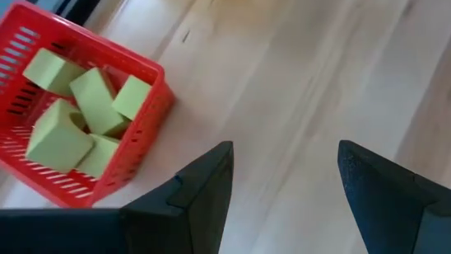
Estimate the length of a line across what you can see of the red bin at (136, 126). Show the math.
Physical size ≈ 11.4 cm
Opposite edges: (27, 185), (99, 36)
Size in the image = sqrt((99 - 27)^2 + (185 - 36)^2) = 165 px
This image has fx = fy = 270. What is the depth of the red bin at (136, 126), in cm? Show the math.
Depth = focal length * physical size / size in the image = 270 * 11.4 / 165 = 18.7 cm
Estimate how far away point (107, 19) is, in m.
0.27
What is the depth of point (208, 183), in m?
0.07
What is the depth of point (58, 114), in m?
0.20
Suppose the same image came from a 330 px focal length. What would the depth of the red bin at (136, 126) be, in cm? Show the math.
Depth = focal length * physical size / size in the image = 330 * 11.4 / 165 = 22.8 cm
